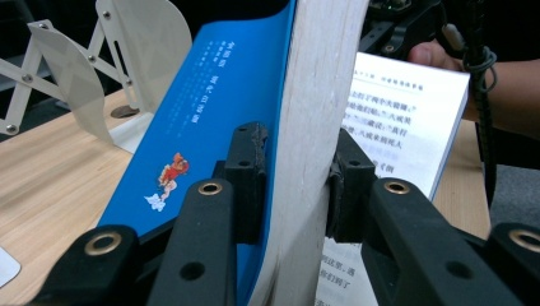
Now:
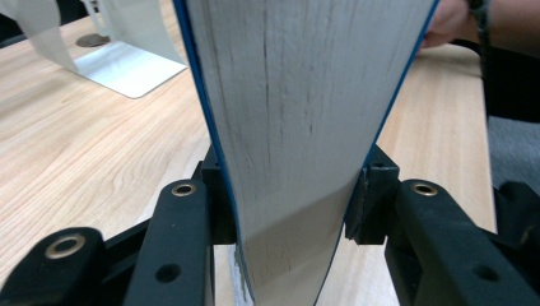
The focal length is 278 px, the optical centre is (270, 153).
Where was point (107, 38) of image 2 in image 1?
[137, 110]
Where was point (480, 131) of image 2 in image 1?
[480, 192]
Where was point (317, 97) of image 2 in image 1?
[314, 212]
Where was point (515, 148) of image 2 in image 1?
[534, 195]
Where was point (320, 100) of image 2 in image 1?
[316, 214]
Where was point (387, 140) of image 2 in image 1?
hidden
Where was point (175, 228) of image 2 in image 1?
on the gripper
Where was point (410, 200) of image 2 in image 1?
on the gripper
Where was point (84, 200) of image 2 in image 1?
hidden
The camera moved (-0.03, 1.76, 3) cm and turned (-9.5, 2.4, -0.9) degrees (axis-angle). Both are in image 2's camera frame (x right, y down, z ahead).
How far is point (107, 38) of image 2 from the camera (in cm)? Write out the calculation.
In image 1: (137, 110)
Lens distortion: small
With the camera's turn undone = (137, 110) rotated by (9.5, -2.4, 0.9) degrees = (117, 57)
Disparity in y = 57 - 38 = 19 px
Pixels from centre = 57 - 153 = -96 px
Depth = (focal length · move down - pixels from centre · move ahead) / disparity = (278 · 1.76 - (-96) · 3) / 19 = (489.28 - (-288)) / 19 = 777.28 / 19 = 40.9 cm
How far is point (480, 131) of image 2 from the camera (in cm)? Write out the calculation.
In image 1: (480, 192)
Lens distortion: small
With the camera's turn undone = (480, 192) rotated by (9.5, -2.4, 0.9) degrees = (460, 148)
Disparity in x = 460 - 480 = -20 px
Pixels from centre = 460 - 270 = 190 px
Depth = (focal length · move right - pixels from centre · move ahead) / disparity = (278 · (-0.03) - 190 · 3) / (-20) = (-8.34 - 570) / (-20) = -578.34 / (-20) = 28.9 cm
